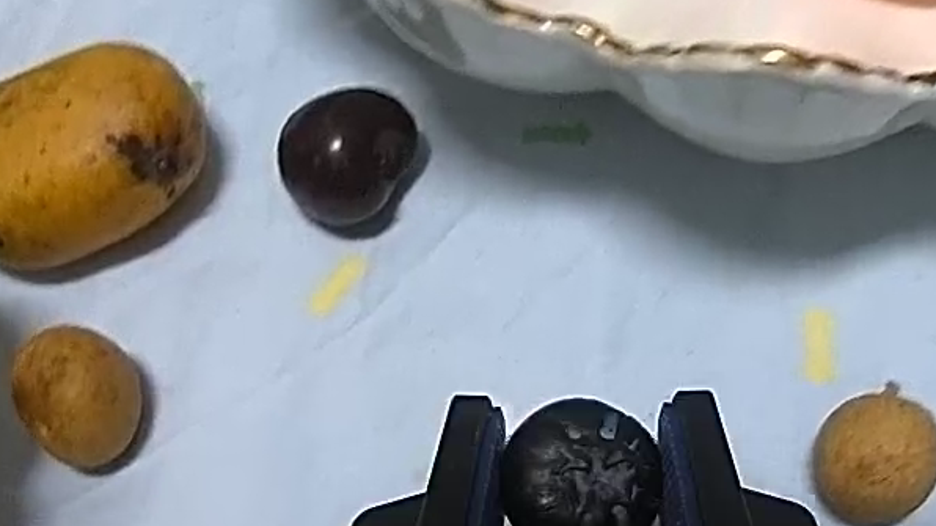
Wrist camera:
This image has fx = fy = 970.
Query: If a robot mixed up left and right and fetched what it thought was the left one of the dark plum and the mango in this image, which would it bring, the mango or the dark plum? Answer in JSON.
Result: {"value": "the dark plum"}
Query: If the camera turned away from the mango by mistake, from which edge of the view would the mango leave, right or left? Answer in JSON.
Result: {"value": "left"}
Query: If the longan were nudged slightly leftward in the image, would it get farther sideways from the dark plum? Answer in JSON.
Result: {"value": "no"}
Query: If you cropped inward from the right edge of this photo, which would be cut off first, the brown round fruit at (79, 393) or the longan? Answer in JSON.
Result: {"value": "the longan"}
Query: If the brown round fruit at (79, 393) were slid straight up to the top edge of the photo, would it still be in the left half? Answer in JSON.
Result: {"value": "yes"}
